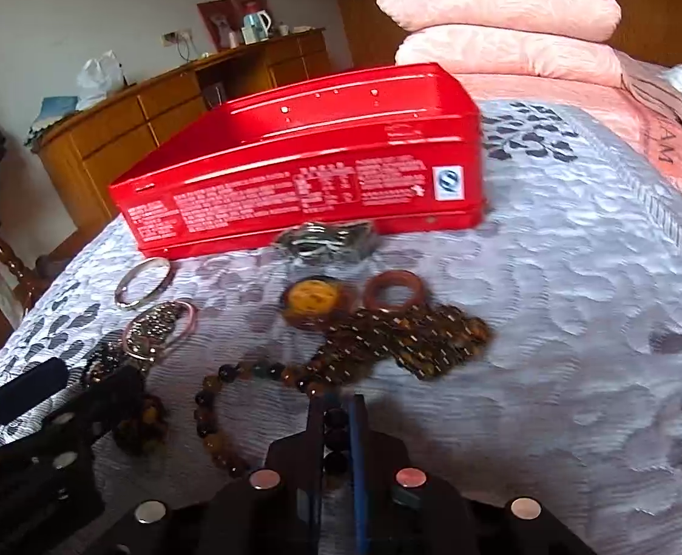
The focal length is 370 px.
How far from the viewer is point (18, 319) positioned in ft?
3.861

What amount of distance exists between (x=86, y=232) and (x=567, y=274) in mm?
2032

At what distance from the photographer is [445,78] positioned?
0.974ft

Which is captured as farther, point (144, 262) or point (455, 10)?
point (455, 10)

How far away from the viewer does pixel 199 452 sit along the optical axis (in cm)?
12.6

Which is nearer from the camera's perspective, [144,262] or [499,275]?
[499,275]

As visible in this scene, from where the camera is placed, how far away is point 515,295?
15.7 centimetres

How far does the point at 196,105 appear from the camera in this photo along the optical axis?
169.5 cm

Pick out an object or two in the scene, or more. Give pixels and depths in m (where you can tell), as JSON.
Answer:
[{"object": "open red tin box", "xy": [311, 170], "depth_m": 0.197}, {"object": "yellow pendant", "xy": [314, 297], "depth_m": 0.175}, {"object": "multicolour bead bracelet", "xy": [237, 419]}, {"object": "brown ring", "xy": [395, 288]}, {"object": "coat stand", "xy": [11, 258]}, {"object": "silver bangle", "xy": [142, 282]}]

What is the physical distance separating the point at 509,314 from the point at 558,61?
93.2cm

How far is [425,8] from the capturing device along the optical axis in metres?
0.780

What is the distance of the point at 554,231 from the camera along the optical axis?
0.187 meters

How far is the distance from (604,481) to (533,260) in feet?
0.382

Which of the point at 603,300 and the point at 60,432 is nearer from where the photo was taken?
the point at 60,432

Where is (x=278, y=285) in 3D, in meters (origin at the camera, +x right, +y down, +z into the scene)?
(-0.034, 0.004, 0.200)

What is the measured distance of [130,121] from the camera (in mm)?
1391

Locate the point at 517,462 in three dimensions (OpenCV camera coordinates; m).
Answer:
(0.057, 0.058, 0.099)

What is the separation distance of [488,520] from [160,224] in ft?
0.809
